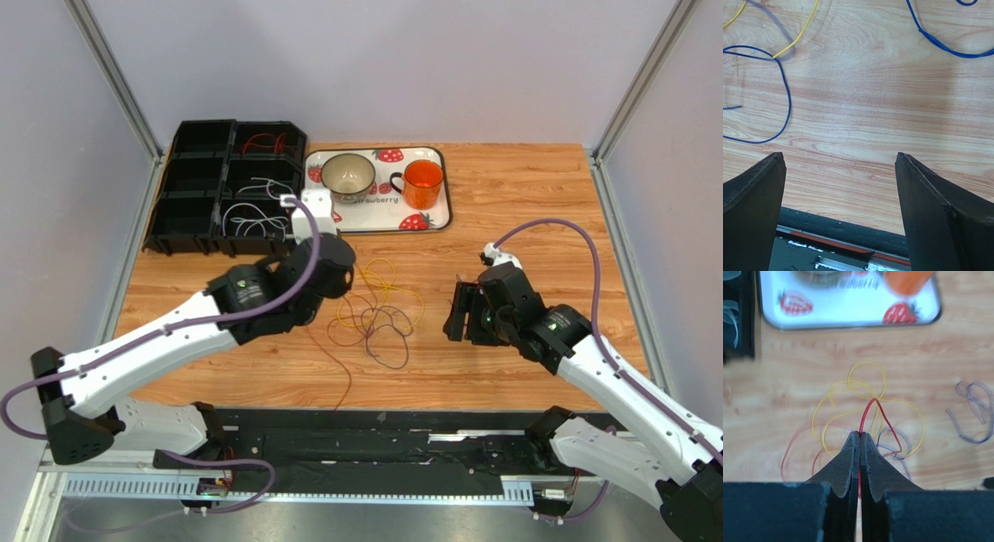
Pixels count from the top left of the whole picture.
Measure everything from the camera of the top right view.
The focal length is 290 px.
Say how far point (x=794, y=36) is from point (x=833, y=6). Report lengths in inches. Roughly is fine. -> 2 in
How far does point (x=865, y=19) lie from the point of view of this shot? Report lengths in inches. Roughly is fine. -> 9 in
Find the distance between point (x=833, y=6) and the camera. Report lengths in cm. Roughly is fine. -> 24 cm
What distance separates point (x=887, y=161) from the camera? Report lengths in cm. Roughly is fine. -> 26 cm
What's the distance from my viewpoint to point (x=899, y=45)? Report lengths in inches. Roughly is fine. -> 9 in
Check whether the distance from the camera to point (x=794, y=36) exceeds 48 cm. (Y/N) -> N
